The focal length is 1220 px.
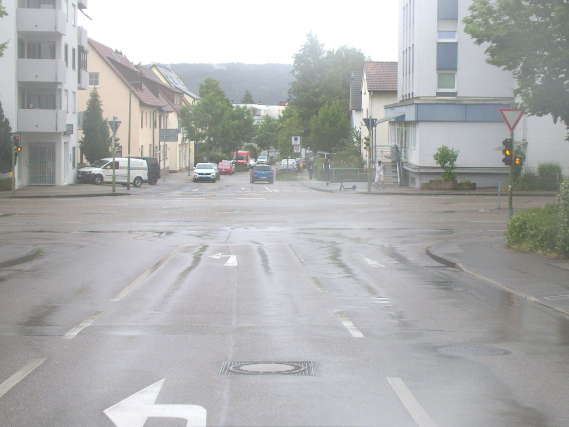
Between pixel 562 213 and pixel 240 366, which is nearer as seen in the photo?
pixel 240 366

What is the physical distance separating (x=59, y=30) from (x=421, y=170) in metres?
22.7

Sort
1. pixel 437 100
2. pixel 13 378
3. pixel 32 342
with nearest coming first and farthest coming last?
pixel 13 378 < pixel 32 342 < pixel 437 100

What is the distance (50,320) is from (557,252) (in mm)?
14040

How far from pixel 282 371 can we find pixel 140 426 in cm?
243

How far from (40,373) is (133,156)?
69.2m

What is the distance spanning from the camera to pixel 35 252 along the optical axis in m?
27.2

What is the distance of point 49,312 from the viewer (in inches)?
584

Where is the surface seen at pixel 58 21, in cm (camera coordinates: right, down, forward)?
(-1240, -1043, 6658)

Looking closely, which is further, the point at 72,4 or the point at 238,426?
the point at 72,4

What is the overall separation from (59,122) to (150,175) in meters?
13.0

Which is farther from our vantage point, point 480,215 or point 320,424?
point 480,215

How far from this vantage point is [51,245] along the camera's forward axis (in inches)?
1251

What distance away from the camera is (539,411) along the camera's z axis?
859 cm

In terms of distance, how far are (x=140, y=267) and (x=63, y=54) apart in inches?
2124

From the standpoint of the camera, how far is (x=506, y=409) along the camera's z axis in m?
8.67

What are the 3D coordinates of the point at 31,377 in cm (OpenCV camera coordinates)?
(-200, 129, 961)

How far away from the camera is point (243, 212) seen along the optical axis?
162ft

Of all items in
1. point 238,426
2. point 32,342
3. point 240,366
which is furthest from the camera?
point 32,342

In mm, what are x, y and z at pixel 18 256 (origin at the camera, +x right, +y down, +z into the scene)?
(-5474, 882, 24979)

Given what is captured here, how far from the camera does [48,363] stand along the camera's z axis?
10304 mm

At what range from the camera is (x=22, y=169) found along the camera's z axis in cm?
6633

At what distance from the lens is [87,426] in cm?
780
